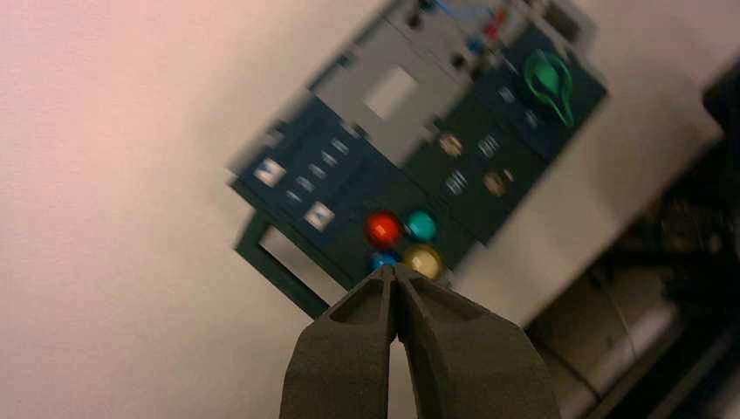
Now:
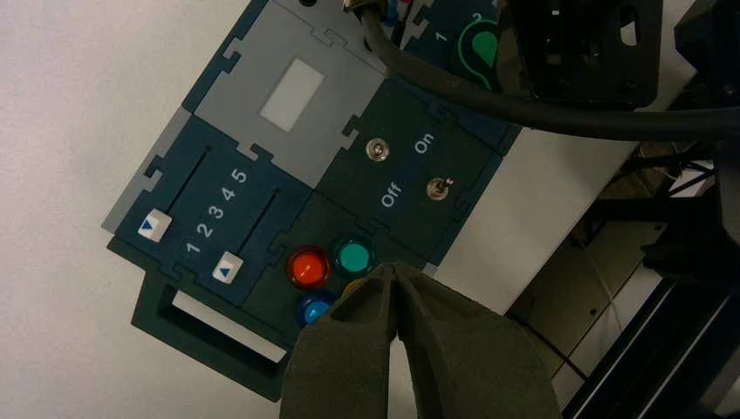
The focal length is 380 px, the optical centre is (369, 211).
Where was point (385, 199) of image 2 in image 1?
[450, 183]
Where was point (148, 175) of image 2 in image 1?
[270, 133]
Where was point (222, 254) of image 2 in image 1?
[314, 204]
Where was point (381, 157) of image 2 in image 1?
[452, 150]
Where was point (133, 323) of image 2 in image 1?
[235, 248]
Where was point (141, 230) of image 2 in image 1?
[261, 172]
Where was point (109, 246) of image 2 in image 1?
[229, 183]
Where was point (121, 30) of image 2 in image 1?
[253, 30]
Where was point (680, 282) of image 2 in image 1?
[694, 316]
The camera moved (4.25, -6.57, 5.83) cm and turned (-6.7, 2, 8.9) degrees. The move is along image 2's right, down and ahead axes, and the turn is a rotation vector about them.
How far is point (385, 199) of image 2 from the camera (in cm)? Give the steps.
In image 1: (450, 183)
Lens distortion: small
Corrected for the turn = (450, 183) rotated by (6.7, -2, -8.9) degrees = (429, 127)
Disparity in y = 127 - 199 = -72 px
Pixels from centre = 127 - 211 = -84 px
Depth = (focal length * move down - pixels from centre * move ahead) / disparity = (380 * (-6.57) - (-84) * 5.83) / (-72) = (-2496.6 - (-489.72)) / (-72) = -2006.88 / (-72) = 27.9 cm
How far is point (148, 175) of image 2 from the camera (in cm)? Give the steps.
In image 1: (270, 133)
Lens distortion: small
Corrected for the turn = (270, 133) rotated by (6.7, -2, -8.9) degrees = (238, 103)
Disparity in x = 238 - 148 = 90 px
Pixels from centre = 238 - 369 = -131 px
Depth = (focal length * move right - pixels from centre * move ahead) / disparity = (380 * 4.25 - (-131) * 5.83) / 90 = (1615 - (-763.73)) / 90 = 2378.73 / 90 = 26.4 cm
